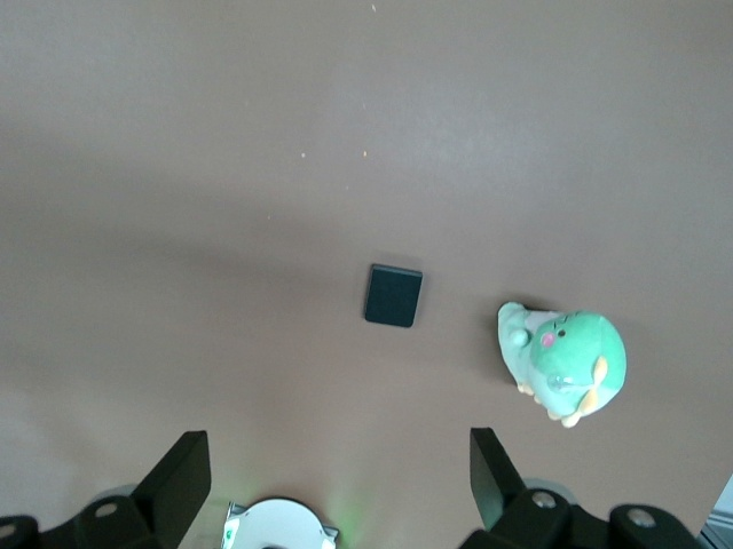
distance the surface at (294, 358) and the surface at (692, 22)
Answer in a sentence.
That's roughly 0.687m.
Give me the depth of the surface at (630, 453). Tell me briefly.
Somewhere near 0.697m.
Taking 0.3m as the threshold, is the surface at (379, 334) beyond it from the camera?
yes
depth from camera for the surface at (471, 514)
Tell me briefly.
Around 0.730m.
